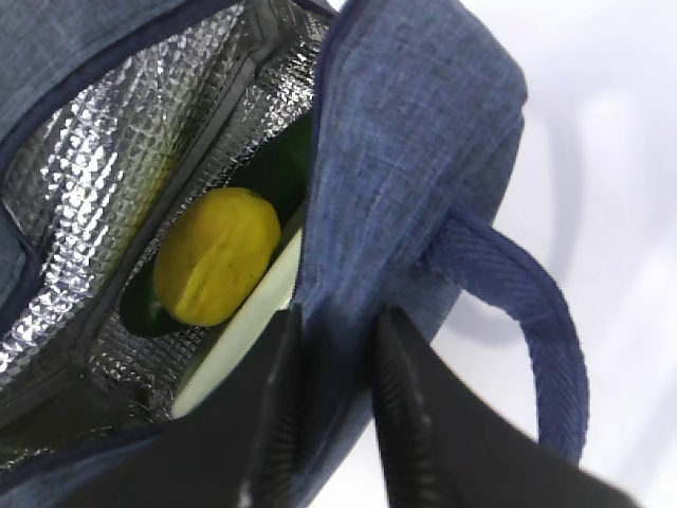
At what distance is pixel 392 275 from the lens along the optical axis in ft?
0.375

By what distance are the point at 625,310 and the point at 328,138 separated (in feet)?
0.671

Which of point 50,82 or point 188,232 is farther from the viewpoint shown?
point 188,232

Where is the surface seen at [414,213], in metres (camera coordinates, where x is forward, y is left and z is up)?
(0.112, -0.016, 0.005)

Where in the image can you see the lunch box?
(237, 339)

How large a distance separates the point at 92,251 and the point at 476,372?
0.187 meters

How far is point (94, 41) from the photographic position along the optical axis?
11.9 cm

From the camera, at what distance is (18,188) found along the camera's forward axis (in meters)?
0.149

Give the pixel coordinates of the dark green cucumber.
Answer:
[284,174]

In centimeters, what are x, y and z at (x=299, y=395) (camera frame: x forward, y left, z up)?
(10.9, 0.9, -3.4)

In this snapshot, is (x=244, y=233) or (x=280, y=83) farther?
(x=280, y=83)

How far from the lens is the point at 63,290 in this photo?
0.170 m

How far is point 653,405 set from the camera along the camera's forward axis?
23.9 cm

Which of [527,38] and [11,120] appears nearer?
[11,120]

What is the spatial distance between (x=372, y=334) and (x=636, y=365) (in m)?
0.187

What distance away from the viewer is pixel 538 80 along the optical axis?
0.921 feet

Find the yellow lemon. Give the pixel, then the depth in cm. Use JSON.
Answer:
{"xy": [217, 270], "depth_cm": 19.2}

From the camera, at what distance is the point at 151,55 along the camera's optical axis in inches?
5.84

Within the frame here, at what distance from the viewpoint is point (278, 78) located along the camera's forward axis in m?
0.259

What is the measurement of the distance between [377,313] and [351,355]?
0.011 m
